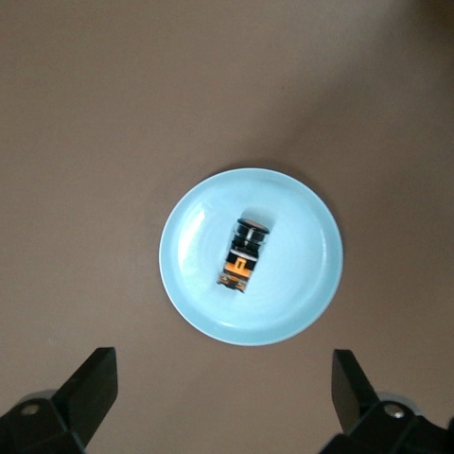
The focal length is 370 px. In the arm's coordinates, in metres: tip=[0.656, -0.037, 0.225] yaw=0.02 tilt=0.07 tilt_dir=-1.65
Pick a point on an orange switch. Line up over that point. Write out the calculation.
Orange switch: at (243, 253)
Spot straight below the gripper: (238, 265)
Gap right in the image ≈ 0.005 m
Gap up in the image ≈ 0.012 m
Image right, in the arm's axes = (cos(yaw), sin(yaw)) = (cos(0.02), sin(0.02)) = (1.000, 0.020)
Image up, in the arm's axes = (-sin(yaw), cos(yaw)) = (-0.020, 1.000)
Move = gap right × image right + gap up × image up = 0.005 × (1.000, 0.020) + 0.012 × (-0.020, 1.000) = (0.005, 0.012) m
Goal = tip + move = (0.656, -0.037) + (0.005, 0.012) = (0.661, -0.025) m
Length of the move = √(0.005² + 0.012²) = 0.013 m
Lined up before moving (within 0.02 m)? 0.013 < 0.02, so yes
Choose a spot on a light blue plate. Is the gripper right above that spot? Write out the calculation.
Light blue plate: at (298, 293)
Spot straight below the gripper: (238, 265)
Gap right in the image ≈ 0.061 m
Gap up in the image ≈ -0.041 m
Image right, in the arm's axes = (cos(yaw), sin(yaw)) = (cos(0.02), sin(0.02)) = (1.000, 0.020)
Image up, in the arm's axes = (-sin(yaw), cos(yaw)) = (-0.020, 1.000)
Move = gap right × image right + gap up × image up = 0.061 × (1.000, 0.020) + (-0.041) × (-0.020, 1.000) = (0.062, -0.040) m
Goal = tip + move = (0.656, -0.037) + (0.062, -0.040) = (0.718, -0.077) m
Length of the move = √(0.062² + (-0.040)²) = 0.074 m
Lined up (within 0.02 m)? 0.074 ≥ 0.02, so no
